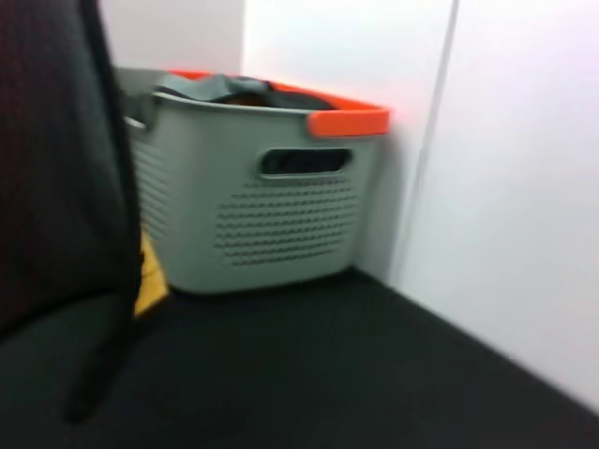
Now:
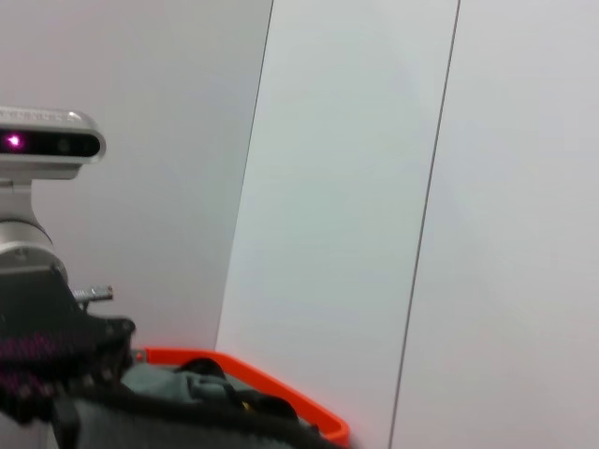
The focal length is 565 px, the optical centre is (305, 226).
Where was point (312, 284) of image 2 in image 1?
out of view
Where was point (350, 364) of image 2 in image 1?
[388, 49]
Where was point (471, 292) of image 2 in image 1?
out of view
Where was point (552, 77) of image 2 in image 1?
out of view
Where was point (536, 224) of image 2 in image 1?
out of view
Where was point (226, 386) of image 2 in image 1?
[262, 83]
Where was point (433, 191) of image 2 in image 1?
out of view
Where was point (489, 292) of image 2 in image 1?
out of view
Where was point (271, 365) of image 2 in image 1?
[301, 73]
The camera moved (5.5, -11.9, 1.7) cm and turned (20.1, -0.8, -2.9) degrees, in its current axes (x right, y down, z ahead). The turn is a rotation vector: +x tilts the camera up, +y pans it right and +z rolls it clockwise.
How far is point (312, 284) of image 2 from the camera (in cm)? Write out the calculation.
Match in image 1: out of view, so can't triangulate
Estimated depth ≈ 72.5 cm
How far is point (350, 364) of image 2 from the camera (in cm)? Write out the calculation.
Match in image 1: (388, 49)
Lens distortion: small
With the camera's turn undone = (388, 49) rotated by (-20.1, 0.8, 2.9) degrees = (396, 257)
Shift in y = 257 − 364 = -107 px
Pixels from centre = 257 − 226 = 31 px
Depth = (focal length × move down − pixels from centre × move ahead) ÷ shift = (565 × (-11.9) − 31 × 1.7) ÷ (-107) = (-6723.5 − 52.7) ÷ (-107) = -6776.2 ÷ (-107) = 63.3 cm
